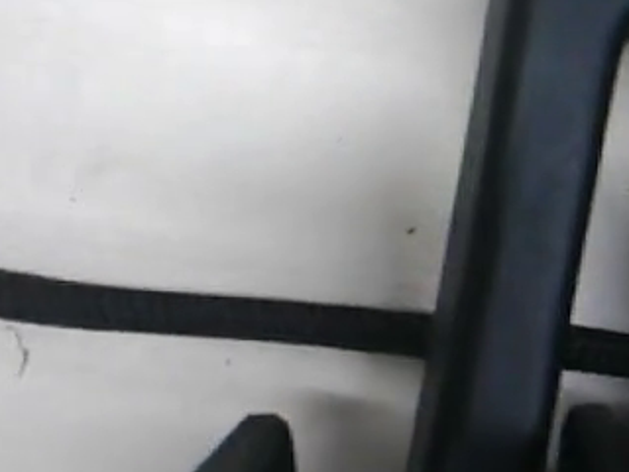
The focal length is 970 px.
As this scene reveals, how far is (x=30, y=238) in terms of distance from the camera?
0.150 metres

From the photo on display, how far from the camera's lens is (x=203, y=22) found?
0.493ft

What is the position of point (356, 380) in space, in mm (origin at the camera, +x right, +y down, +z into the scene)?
(7, 23, 150)

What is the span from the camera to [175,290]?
150 mm

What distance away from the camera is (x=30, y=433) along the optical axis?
0.150 m

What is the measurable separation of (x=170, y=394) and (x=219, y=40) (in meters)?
0.055

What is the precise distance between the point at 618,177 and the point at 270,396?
65 millimetres

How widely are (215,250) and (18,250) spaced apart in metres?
0.029

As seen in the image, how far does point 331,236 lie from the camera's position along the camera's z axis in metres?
0.150

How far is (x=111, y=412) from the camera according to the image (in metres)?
0.150

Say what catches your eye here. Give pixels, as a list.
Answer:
- cord [61,301]

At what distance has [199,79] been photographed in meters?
0.150

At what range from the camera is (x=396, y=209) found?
15.1 cm

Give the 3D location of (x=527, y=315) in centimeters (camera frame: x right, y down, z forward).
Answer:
(2.5, 0.9, 11.3)

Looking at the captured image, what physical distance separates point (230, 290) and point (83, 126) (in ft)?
0.108
